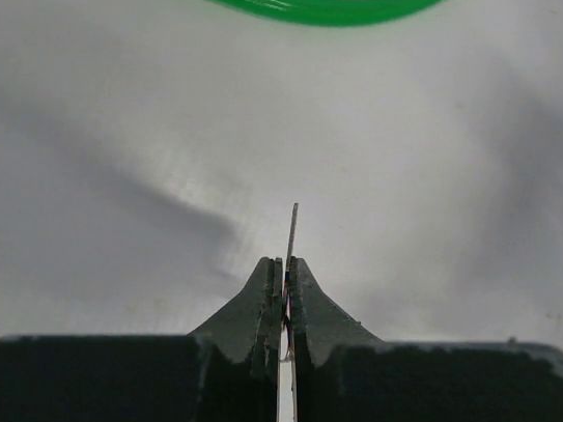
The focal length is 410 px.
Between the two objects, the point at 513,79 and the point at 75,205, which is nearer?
the point at 75,205

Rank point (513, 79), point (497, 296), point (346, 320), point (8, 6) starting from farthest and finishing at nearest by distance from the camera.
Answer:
point (497, 296) > point (513, 79) > point (8, 6) > point (346, 320)

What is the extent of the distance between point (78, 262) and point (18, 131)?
50mm

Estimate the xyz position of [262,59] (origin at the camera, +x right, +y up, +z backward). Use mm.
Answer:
(-8, 64, -174)

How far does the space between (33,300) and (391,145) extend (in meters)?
0.174

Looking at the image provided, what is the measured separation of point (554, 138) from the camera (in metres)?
0.273

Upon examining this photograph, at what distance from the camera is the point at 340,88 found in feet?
0.632

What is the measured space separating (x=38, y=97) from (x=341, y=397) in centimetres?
15.0

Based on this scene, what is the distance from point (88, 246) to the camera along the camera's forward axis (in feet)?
0.502

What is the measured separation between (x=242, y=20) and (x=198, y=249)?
0.317ft

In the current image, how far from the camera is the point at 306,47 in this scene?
0.596ft

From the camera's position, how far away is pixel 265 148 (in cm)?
18.0

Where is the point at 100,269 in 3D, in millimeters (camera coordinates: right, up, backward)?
(-70, -22, -156)

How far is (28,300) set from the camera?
14.7 centimetres

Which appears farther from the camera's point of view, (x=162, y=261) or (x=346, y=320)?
(x=162, y=261)

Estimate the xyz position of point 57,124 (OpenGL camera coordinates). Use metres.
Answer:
(-0.079, 0.030, -0.144)

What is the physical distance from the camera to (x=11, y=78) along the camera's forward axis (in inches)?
5.35

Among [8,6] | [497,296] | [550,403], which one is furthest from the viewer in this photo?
[497,296]

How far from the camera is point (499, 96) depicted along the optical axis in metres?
0.242

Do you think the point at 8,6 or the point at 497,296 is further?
the point at 497,296

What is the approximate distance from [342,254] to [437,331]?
0.093 meters

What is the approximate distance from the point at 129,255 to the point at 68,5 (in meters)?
0.091

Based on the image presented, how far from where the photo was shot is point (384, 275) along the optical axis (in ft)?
0.727
